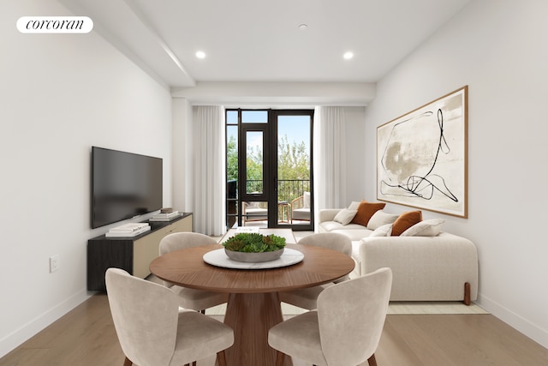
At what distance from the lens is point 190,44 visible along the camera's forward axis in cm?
380

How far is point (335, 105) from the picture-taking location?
18.9ft

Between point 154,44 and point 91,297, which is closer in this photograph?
point 91,297

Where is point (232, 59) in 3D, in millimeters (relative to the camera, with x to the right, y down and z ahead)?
(-583, -1731, 4266)

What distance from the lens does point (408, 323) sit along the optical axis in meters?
2.35

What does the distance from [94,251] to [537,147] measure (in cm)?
371

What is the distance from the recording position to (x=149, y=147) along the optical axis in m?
4.28

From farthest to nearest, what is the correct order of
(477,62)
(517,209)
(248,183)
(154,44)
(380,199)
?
(248,183) > (380,199) > (154,44) > (477,62) > (517,209)

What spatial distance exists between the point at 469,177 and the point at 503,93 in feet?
2.55

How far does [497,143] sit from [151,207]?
3.98m

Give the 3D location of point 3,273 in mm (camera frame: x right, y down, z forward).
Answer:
(-1735, 578, 1952)

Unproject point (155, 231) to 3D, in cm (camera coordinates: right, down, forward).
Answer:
(-135, 56, 346)

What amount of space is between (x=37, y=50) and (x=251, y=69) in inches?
113

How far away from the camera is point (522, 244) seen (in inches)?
89.0

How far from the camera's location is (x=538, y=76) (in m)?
2.14

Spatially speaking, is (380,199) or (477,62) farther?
(380,199)

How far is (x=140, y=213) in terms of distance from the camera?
12.6ft

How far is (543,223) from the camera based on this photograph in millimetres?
2090

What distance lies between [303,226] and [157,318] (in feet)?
17.4

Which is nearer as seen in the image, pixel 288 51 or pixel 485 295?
pixel 485 295

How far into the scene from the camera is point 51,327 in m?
2.29

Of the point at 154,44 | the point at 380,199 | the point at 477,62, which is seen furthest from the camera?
the point at 380,199

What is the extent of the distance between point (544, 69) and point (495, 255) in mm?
1457
